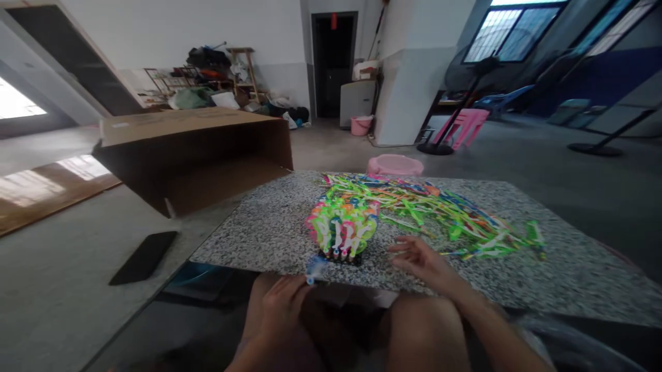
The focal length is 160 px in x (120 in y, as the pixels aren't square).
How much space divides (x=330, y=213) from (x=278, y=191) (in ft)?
1.296

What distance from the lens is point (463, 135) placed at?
7.062 ft

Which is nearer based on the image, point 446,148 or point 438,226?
point 438,226

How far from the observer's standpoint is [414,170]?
0.986 m

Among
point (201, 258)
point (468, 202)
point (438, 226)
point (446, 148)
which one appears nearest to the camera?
point (201, 258)

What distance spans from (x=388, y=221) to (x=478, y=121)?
7.900ft

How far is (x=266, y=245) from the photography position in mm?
478

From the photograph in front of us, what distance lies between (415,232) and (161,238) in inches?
31.00

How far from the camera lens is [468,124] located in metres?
1.973

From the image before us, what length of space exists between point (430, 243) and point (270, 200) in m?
0.575

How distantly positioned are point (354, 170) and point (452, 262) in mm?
1386

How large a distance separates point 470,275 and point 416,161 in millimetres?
861

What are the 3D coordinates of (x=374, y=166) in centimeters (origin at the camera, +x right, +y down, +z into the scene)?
(32.1, -18.6, 104.1)

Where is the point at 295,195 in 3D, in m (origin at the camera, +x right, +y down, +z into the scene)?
(-0.114, 0.038, 0.680)

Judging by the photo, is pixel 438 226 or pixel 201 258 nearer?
pixel 201 258

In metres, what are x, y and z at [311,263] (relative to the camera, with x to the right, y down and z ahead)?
(-0.032, 0.259, 0.428)

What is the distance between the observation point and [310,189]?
28.19 inches

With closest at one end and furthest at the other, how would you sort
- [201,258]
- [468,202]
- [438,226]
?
[201,258], [438,226], [468,202]

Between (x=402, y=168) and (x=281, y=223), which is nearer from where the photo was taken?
(x=281, y=223)

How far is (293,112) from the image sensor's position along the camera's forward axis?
10.227 ft

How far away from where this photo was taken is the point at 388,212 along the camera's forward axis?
578 millimetres

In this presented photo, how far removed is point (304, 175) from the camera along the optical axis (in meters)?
0.812

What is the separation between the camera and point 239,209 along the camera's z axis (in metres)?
0.616
